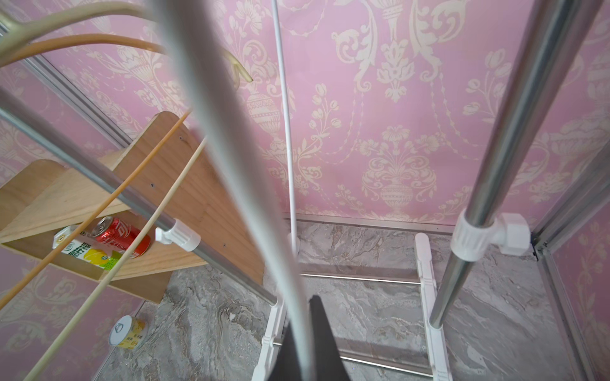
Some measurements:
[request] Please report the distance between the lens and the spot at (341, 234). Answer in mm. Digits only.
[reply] 675
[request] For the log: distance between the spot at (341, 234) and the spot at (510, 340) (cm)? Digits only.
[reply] 41.0
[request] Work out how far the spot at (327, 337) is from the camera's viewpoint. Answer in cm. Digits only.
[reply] 7.0
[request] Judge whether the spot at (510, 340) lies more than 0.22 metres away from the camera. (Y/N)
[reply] Y
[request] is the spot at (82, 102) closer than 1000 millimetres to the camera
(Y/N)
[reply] Y
